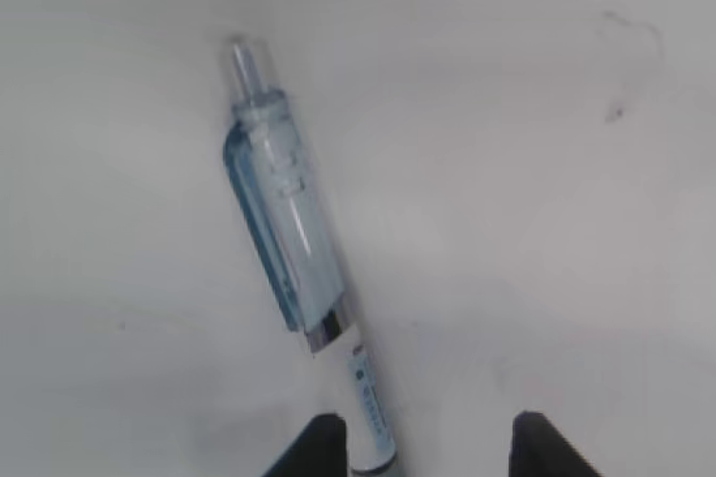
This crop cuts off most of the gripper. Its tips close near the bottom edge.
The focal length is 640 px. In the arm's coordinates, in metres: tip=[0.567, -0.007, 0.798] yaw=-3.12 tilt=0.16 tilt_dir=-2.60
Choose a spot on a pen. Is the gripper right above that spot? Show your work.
Pen: pixel (265, 159)
Spot straight below the gripper: (408, 383)
Offset right in the picture ≈ -0.030 m
Offset up in the picture ≈ 0.054 m
Picture right, in the arm's axes = (cos(yaw), sin(yaw)) = (cos(-3.12), sin(-3.12)) = (-1.000, -0.022)
Picture up, in the arm's axes = (-sin(yaw), cos(yaw)) = (0.022, -1.000)
Move = offset right × picture right + offset up × picture up = -0.030 × (-1.000, -0.022) + 0.054 × (0.022, -1.000) = (0.031, -0.053) m
New position = tip + move = (0.567, -0.007) + (0.031, -0.053) = (0.598, -0.060) m
Distance to move = √(0.031² + (-0.053)²) = 0.061 m
Lined up (within 0.02 m)? 0.061 ≥ 0.02, so no
